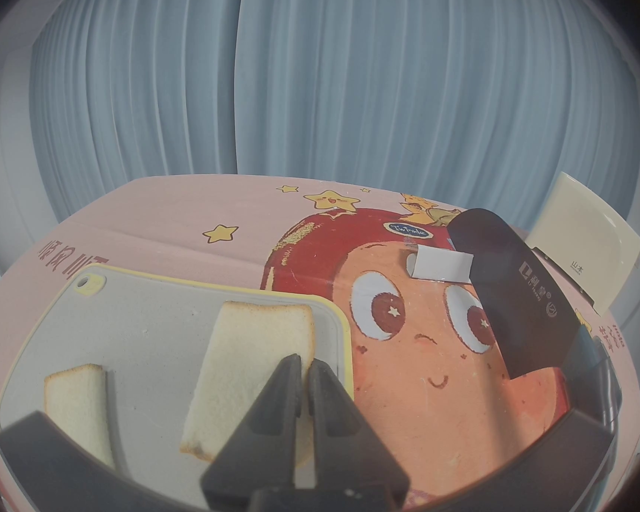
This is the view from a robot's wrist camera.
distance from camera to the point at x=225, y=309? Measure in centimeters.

10.7 centimeters

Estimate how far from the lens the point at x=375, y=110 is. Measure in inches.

25.6 inches

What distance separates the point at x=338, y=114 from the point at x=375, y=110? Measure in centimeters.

14.7 centimeters

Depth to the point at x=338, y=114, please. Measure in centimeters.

66.1 centimeters

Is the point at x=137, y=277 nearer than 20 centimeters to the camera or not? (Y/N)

Y

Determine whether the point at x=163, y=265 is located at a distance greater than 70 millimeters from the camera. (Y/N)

Y

